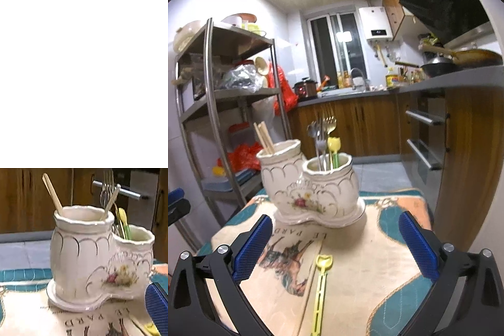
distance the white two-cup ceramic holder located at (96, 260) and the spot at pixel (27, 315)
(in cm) roughly 13.9 cm
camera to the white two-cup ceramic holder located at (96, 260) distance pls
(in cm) About 26.2 cm.
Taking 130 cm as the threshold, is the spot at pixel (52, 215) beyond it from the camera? Yes.
